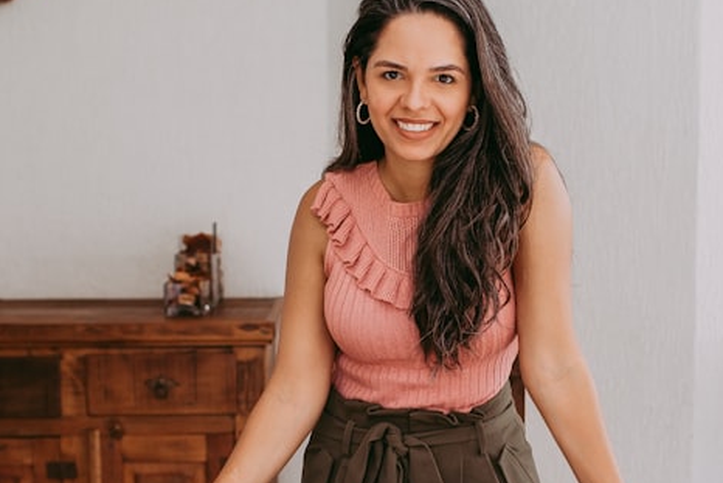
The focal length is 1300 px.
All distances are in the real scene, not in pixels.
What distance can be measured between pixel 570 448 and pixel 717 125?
4.66 ft

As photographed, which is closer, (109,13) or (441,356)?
(441,356)

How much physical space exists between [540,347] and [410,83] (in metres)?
0.46

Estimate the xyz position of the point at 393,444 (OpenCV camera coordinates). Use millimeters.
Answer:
(51, 323, 2056)

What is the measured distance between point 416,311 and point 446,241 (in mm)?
119

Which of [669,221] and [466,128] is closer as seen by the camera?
[466,128]

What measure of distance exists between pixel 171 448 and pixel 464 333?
137cm

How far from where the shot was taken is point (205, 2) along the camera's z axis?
365 cm

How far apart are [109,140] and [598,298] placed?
4.66 feet

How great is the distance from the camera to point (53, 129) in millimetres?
3680

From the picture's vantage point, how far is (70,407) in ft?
10.5

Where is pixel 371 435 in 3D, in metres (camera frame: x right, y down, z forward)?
(0.02, 0.31, 2.06)

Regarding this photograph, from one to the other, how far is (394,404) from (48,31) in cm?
198

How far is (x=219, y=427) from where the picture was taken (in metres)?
3.18

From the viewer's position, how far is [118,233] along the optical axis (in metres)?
3.69

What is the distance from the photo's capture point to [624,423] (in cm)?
329

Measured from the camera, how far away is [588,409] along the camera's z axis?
2.02 metres

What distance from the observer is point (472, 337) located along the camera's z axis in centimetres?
205

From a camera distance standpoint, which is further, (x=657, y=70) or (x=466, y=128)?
(x=657, y=70)

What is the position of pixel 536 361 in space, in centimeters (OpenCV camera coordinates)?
(28, 19, 205)

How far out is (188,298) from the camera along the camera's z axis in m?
3.30
